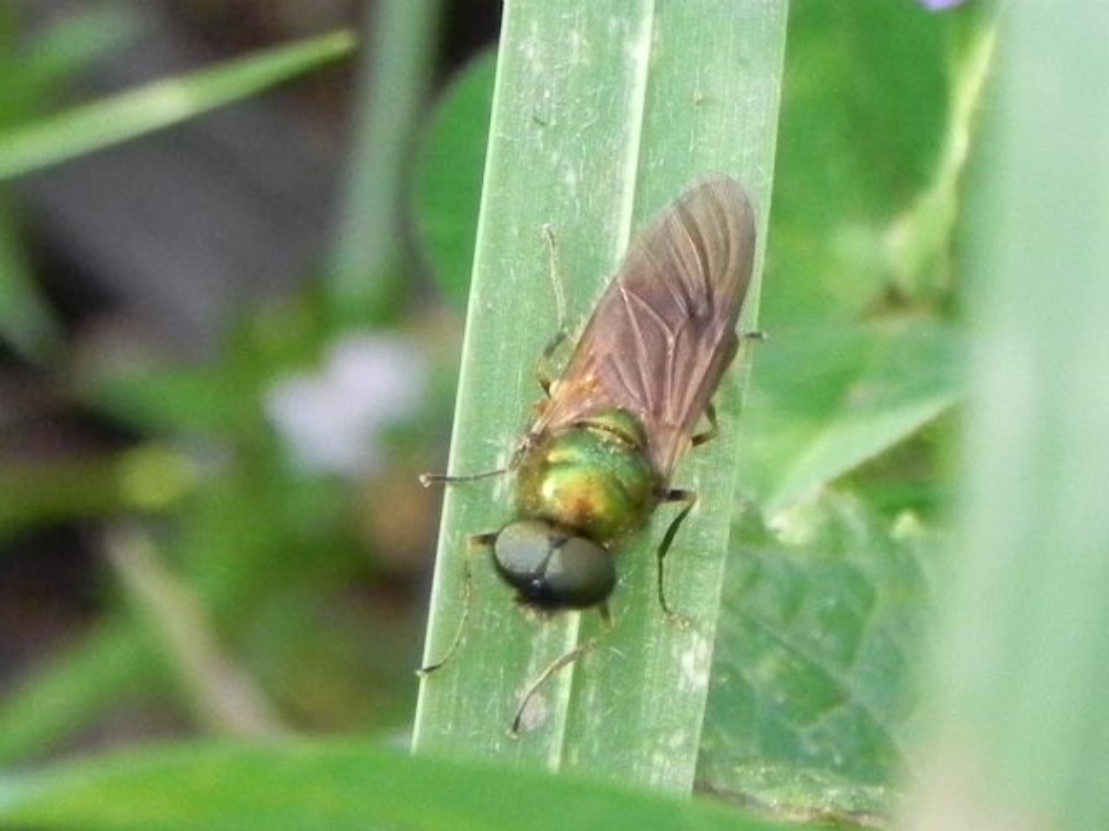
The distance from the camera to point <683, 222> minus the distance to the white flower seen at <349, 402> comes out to -39 mm.
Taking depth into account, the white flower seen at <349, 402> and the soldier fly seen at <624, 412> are 34 mm apart.
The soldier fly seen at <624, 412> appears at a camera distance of 60 mm.
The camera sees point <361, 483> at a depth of 92 mm.
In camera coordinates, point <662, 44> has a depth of 53 mm.
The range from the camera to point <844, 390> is 61 mm.
